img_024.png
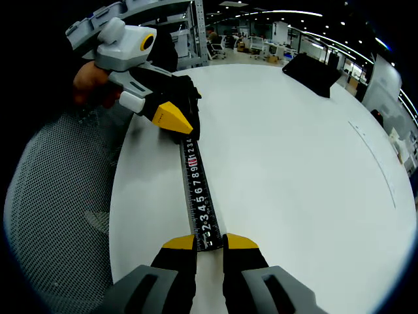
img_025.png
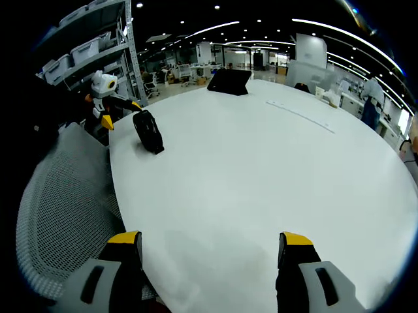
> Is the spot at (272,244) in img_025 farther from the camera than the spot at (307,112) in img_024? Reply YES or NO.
NO
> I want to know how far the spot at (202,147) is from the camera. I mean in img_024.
0.193 meters
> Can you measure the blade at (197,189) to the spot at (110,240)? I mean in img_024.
0.131 meters
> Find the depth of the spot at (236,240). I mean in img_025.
0.148 meters
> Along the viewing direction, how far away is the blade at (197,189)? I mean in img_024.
0.139 meters
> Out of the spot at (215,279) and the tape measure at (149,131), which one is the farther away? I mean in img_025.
The tape measure at (149,131)
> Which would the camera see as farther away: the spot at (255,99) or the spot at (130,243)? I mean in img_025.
The spot at (255,99)
